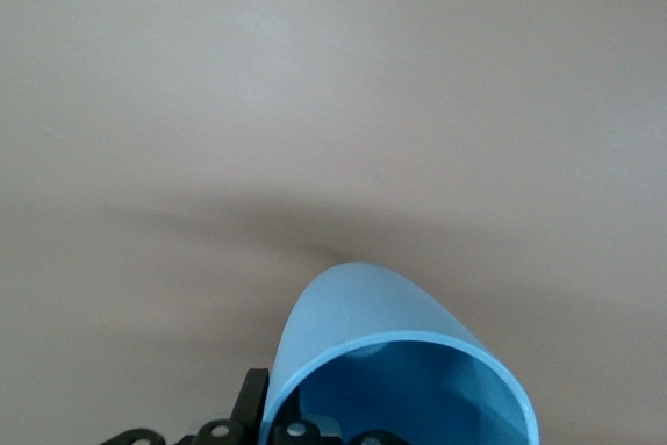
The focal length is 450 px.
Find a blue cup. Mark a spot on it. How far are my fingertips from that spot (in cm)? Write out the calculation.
Where the fingertips would meet: at (270, 396), depth ≈ 16.4 cm
Blue cup: at (373, 354), depth ≈ 23.5 cm
Forward = object depth - fingertip depth = 23.5 - 16.4 = 7.1 cm
Right of the fingertips ≈ 4.9 cm
Down from the fingertips ≈ 0.5 cm
Total distance = √(forward² + right² + down²) = √(7.1² + 4.9² + 0.5²) = 8.6 cm
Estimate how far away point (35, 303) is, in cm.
32.2
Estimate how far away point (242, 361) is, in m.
0.336
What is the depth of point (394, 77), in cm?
28.6
